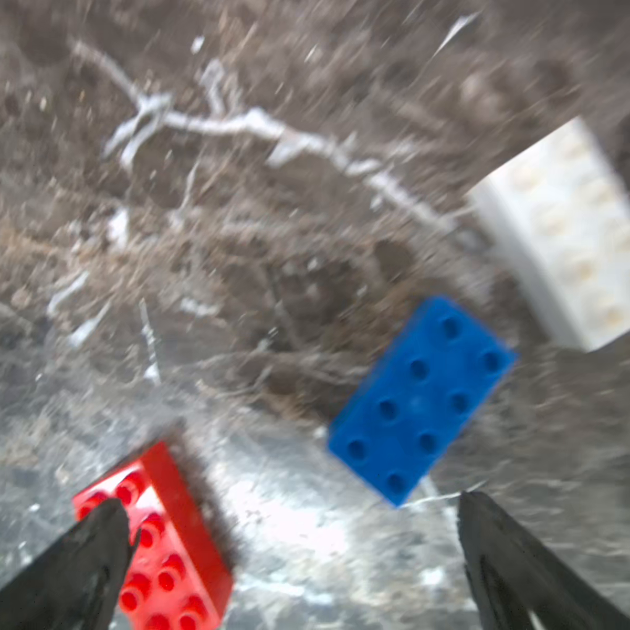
<question>Along the approach direction, how far is the white brick near (576, 235) past the fingertips?</question>
<answer>2.0 inches</answer>
<question>How close are the fingertips to the blue long brick near (421, 401), distance-wise?</question>
<answer>2.1 inches</answer>
<question>Is the pointing axis of your fingers within 1 inch of the red brick near (168, 546)? (Y/N)</question>
<answer>N</answer>
<question>From the camera's perspective on the wrist, up or down to point at the white brick near (576, 235)?</question>
<answer>Up</answer>
<question>What is the remaining forward travel for the fingers to reach the red brick near (168, 546)?</question>
<answer>0.6 inches</answer>
<question>Does the end effector have to travel left to line up with the white brick near (576, 235)? (Y/N)</question>
<answer>N</answer>
